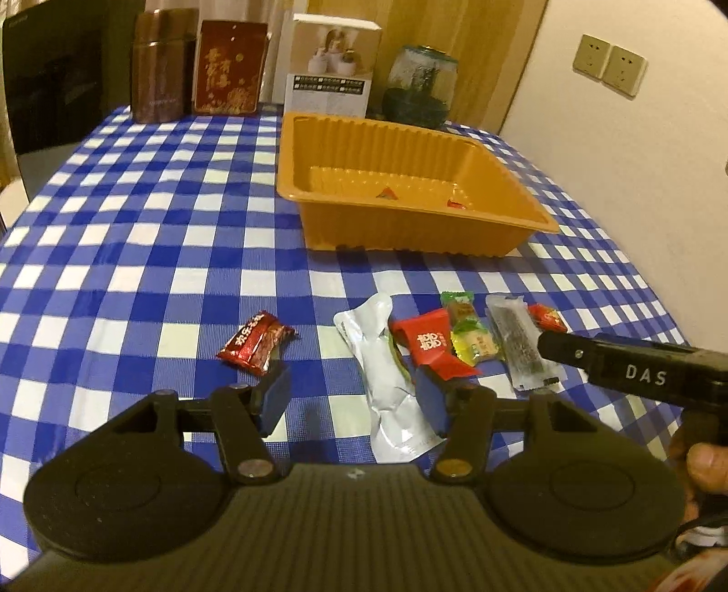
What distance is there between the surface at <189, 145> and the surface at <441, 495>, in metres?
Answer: 0.477 meters
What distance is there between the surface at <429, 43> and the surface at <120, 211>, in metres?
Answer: 0.624 meters
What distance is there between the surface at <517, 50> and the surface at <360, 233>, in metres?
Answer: 0.676 meters
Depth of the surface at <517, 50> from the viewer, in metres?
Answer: 0.569 meters
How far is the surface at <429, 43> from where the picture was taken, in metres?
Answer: 0.543 meters
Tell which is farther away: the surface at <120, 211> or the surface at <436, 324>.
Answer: the surface at <120, 211>
